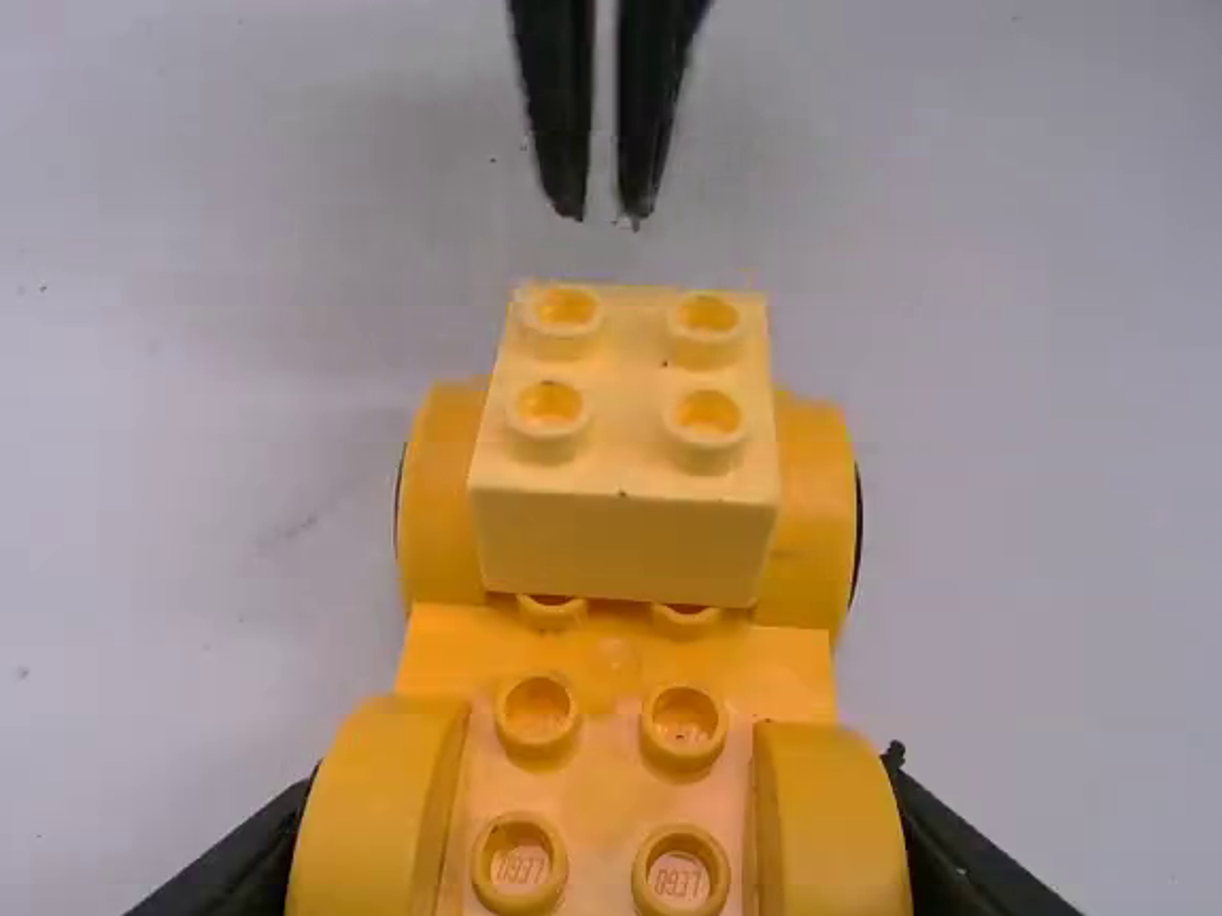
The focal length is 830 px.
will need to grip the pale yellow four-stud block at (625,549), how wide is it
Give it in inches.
1.3 inches.

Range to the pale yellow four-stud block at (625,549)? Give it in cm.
9.0 centimeters.

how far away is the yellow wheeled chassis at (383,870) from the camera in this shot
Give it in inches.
2.9 inches.

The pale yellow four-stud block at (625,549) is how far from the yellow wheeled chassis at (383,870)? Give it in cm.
3.9 centimeters.

